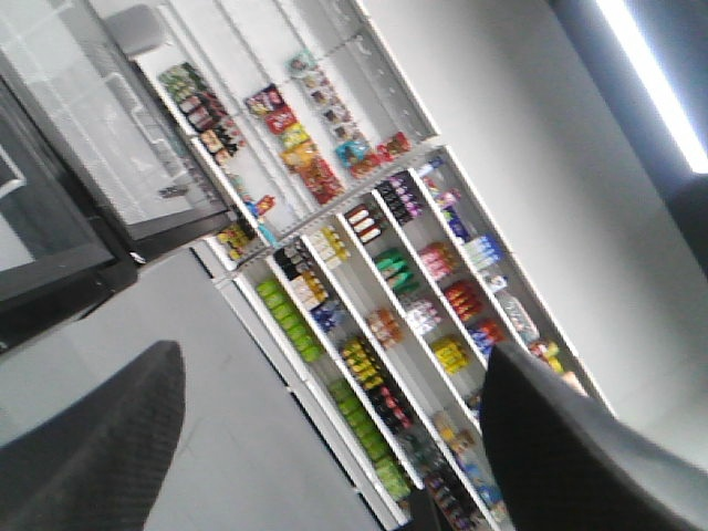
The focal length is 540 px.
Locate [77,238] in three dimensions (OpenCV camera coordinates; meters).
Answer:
(-0.362, -0.003, 0.759)

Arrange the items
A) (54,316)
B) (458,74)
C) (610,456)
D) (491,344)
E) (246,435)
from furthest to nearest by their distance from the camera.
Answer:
(458,74), (246,435), (54,316), (491,344), (610,456)

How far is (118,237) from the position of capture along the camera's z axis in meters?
0.862

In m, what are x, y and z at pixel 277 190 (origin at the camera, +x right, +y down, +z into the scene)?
(-0.484, -0.376, 4.146)

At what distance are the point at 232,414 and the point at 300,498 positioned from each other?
653mm

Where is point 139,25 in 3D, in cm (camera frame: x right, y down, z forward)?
(-88.7, -94.7, 243.5)

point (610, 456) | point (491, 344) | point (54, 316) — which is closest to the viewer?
point (610, 456)

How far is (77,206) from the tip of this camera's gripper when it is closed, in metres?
0.793

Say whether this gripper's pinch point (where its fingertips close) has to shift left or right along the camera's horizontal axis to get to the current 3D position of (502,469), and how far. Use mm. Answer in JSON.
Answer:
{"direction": "right", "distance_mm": 30}

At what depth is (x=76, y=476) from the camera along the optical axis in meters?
0.064

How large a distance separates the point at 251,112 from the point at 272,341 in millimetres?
1685

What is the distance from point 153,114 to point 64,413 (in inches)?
62.28

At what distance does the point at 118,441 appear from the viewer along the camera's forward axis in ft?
0.244

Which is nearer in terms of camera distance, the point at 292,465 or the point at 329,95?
the point at 292,465

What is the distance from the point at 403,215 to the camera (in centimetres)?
386.0

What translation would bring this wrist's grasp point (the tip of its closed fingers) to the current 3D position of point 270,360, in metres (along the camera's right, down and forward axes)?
(-0.507, 0.834, 3.820)

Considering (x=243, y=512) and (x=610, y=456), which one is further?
(x=243, y=512)

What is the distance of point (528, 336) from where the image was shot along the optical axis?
4.037 meters

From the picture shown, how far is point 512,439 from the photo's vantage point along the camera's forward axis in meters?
0.097

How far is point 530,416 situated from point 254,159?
13.539ft

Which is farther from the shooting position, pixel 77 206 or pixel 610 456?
pixel 77 206

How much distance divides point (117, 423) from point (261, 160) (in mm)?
4109

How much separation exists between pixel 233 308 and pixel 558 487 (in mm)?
3918

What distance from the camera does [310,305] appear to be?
156.81 inches

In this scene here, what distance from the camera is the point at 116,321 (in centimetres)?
241.3

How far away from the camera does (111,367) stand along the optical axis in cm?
217.7

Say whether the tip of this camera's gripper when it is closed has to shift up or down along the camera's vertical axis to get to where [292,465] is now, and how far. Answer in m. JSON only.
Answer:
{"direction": "down", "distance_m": 1.311}
